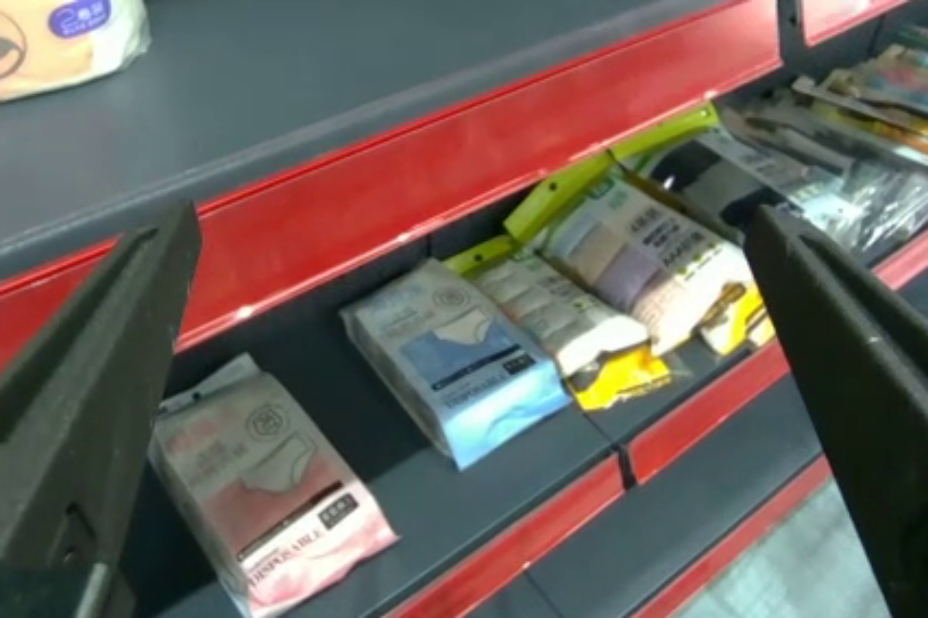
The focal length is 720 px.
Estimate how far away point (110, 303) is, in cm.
10.0
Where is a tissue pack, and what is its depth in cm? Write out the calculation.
Position in the image: (465, 368)
Edges: (399, 400), (505, 317)
Apparent size = sqrt((505 - 399)^2 + (400 - 317)^2) = 135 px
Actual size: about 12.6 cm
Depth = focal length * actual size / apparent size = 720 * 12.6 / 135 = 67.2 cm
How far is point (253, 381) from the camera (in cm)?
65.6
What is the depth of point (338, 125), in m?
0.246
